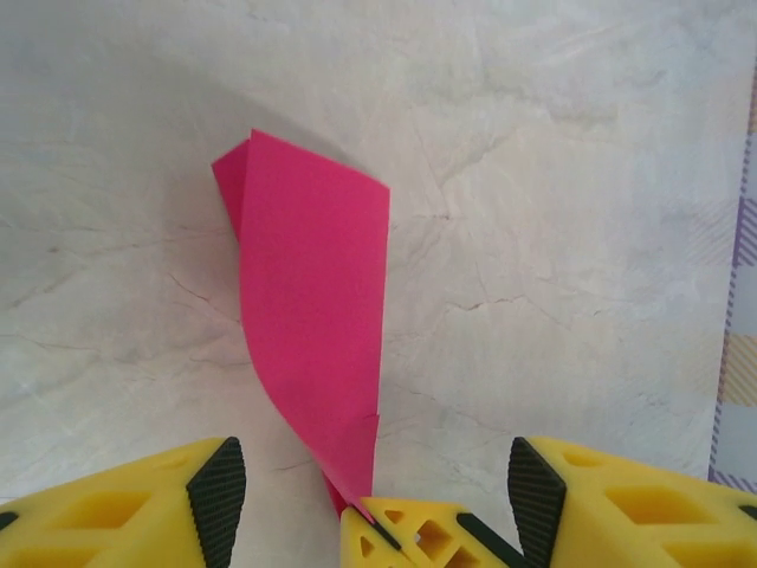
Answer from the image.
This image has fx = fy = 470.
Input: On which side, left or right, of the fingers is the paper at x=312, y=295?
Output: left
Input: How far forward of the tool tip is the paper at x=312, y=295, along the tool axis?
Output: 4.1 inches
